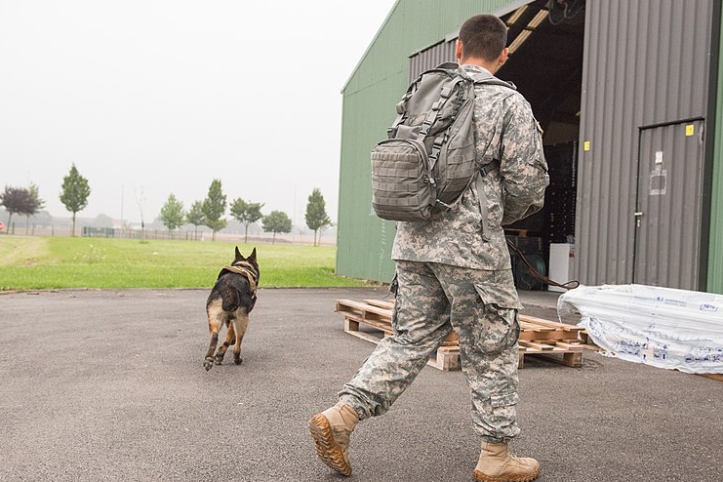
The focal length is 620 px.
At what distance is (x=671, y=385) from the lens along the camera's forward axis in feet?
16.6

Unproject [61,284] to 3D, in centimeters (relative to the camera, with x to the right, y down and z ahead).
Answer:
(-659, 95, 1371)

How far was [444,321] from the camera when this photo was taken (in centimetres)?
299

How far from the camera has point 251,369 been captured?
5422 mm

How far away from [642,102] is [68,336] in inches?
306

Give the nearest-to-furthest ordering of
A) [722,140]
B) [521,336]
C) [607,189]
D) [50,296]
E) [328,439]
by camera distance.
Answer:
1. [328,439]
2. [521,336]
3. [722,140]
4. [607,189]
5. [50,296]

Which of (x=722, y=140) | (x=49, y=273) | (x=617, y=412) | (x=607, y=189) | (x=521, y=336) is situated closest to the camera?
(x=617, y=412)

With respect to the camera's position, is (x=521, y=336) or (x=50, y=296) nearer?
(x=521, y=336)

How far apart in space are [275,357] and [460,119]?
379 cm

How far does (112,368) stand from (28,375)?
64cm

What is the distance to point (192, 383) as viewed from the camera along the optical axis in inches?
191

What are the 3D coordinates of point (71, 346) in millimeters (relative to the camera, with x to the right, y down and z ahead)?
(-3012, 1100, 6481)

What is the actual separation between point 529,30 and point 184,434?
39.2 feet

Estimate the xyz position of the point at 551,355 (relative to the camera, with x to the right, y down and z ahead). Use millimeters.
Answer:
(1859, 1120, 6025)

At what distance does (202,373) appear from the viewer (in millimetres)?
5251

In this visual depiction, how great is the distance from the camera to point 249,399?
14.4 ft

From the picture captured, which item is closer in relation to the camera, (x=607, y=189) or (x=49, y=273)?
(x=607, y=189)

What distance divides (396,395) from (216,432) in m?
1.28

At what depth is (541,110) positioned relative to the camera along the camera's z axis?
16.6 m

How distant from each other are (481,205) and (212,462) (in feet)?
6.04

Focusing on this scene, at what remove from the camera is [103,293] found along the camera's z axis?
41.6ft

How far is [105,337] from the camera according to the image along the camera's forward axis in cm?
713
